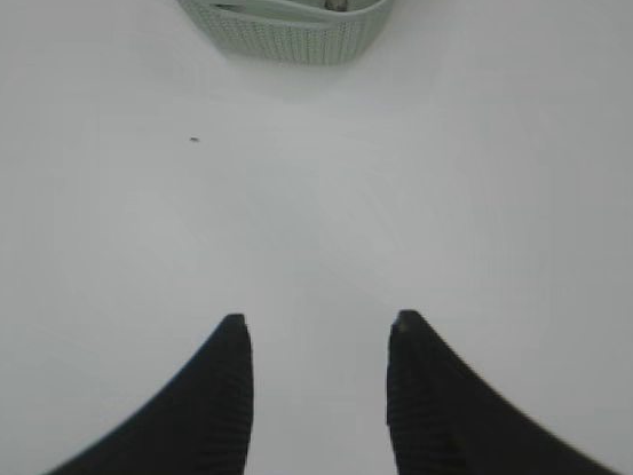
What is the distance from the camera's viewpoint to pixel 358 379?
0.374 m

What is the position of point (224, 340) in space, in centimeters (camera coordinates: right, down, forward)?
(-1.7, 1.9, 10.3)

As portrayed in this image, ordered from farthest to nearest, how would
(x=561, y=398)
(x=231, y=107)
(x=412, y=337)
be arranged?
(x=231, y=107), (x=561, y=398), (x=412, y=337)

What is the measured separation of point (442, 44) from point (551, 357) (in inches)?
9.26

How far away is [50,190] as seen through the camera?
399 mm

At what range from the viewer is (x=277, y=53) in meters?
0.385

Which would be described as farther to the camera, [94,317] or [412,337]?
[94,317]

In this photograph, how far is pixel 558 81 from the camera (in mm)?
407

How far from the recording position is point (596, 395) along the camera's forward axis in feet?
1.206

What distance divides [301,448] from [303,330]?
0.073 meters

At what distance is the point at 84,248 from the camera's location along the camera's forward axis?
392 millimetres

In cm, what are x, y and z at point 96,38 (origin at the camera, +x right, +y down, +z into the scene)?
(-16.5, -14.9, 41.9)

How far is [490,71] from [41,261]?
346mm

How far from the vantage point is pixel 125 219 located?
0.395m

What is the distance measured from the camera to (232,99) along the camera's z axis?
1.346 feet

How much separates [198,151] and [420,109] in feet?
0.540

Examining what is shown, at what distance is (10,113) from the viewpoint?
0.408m

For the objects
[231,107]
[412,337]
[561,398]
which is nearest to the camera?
[412,337]

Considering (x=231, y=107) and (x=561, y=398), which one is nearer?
(x=561, y=398)

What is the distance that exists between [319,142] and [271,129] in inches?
1.43

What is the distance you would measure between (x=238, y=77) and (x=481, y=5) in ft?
0.629

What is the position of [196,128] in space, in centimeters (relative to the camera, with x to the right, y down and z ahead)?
(-8.7, -7.9, 40.6)
